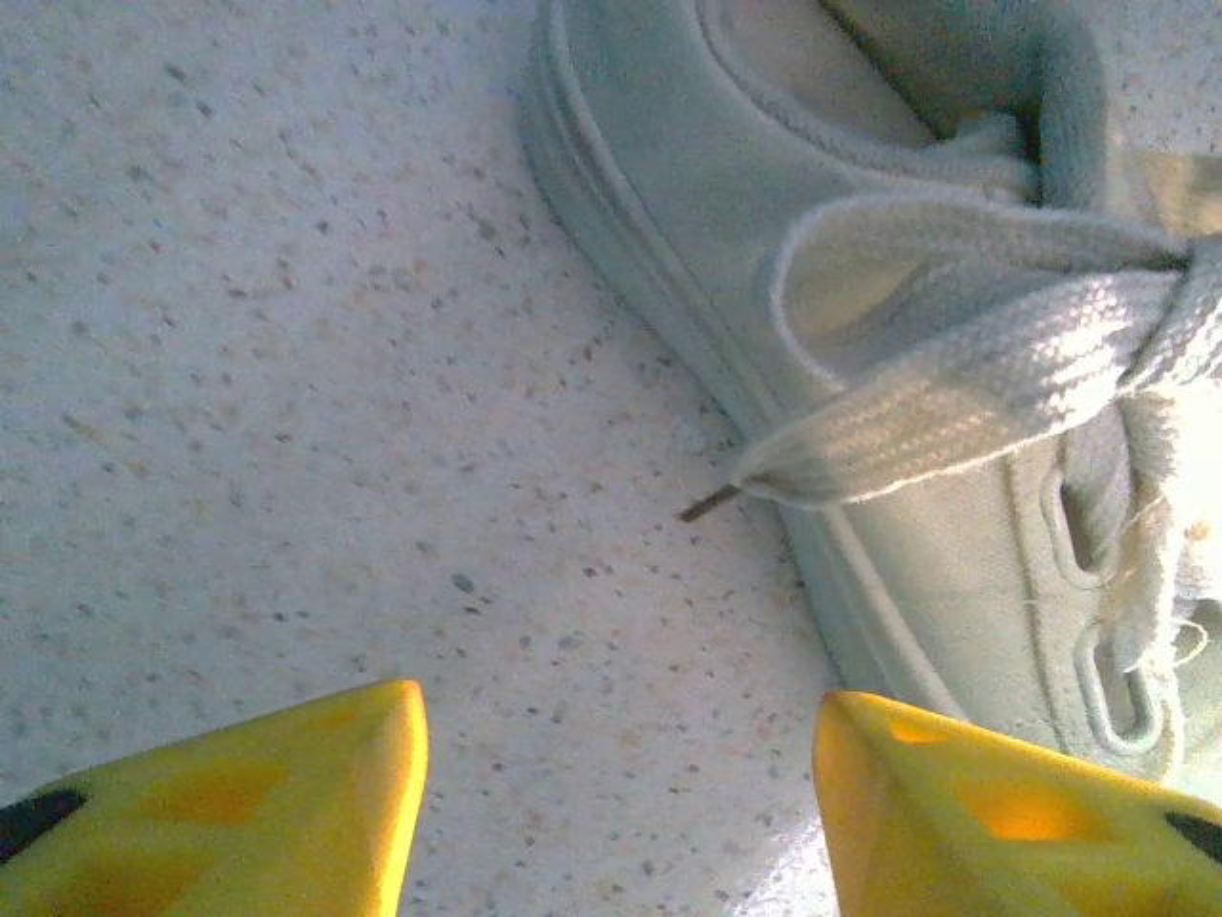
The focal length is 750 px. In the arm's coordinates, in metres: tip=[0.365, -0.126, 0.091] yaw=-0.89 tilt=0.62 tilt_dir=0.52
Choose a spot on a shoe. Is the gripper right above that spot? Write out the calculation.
Shoe: pixel (669, 211)
Where the gripper would land: (584, 653)
Gap right in the picture: about 0.011 m
Gap up in the picture: about 0.085 m
Picture right, in the arm's axes = (cos(yaw), sin(yaw)) = (cos(-0.89), sin(-0.89)) = (0.629, -0.777)
Picture up, in the arm's axes = (-sin(yaw), cos(yaw)) = (0.777, 0.629)
Move = gap right * picture right + gap up * picture up = 0.011 * (0.629, -0.777) + 0.085 * (0.777, 0.629) = (0.073, 0.045) m
Goal = tip + move = (0.365, -0.126) + (0.073, 0.045) = (0.438, -0.081) m
Length of the move = sqrt(0.073^2 + 0.045^2) = 0.086 m
Lined up (within 0.02 m)? 0.086 >= 0.02, so no
